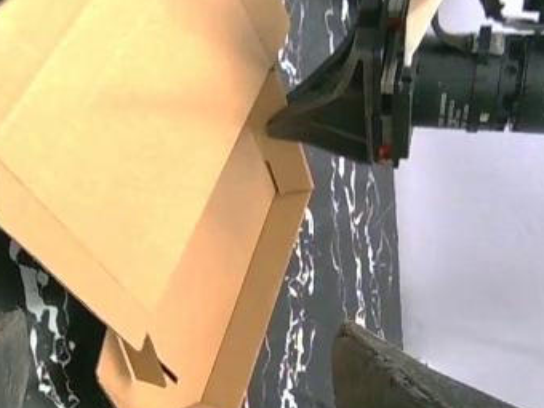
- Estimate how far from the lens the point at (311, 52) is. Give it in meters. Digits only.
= 0.599
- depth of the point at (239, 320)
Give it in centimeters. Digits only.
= 45.2
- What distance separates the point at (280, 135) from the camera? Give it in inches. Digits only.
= 18.2
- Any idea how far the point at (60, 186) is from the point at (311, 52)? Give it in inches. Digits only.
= 15.2
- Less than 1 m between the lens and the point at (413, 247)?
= Yes.
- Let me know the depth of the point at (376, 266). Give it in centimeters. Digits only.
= 71.0
